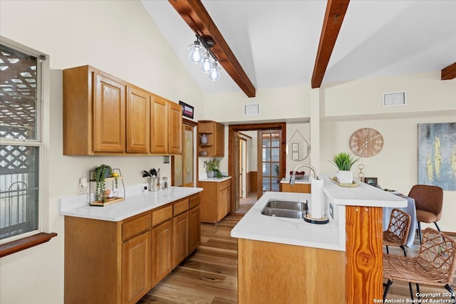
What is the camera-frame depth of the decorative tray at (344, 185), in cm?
167.7
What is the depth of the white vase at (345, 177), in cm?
168.8
